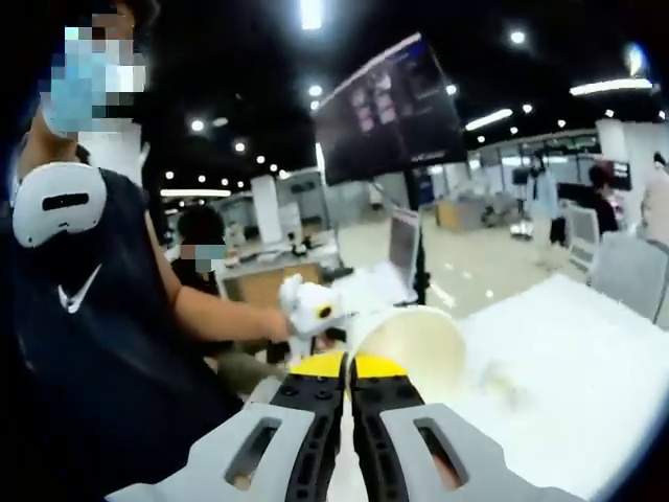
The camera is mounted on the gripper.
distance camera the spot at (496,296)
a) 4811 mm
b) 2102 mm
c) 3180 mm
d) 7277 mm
b) 2102 mm
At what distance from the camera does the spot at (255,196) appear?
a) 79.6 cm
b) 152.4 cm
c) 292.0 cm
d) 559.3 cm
d) 559.3 cm
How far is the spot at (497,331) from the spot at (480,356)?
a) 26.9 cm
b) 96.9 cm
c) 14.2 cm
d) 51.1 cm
c) 14.2 cm
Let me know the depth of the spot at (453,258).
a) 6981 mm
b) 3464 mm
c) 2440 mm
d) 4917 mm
b) 3464 mm
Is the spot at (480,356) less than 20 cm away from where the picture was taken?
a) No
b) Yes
a) No
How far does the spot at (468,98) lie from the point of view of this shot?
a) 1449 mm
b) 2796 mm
b) 2796 mm
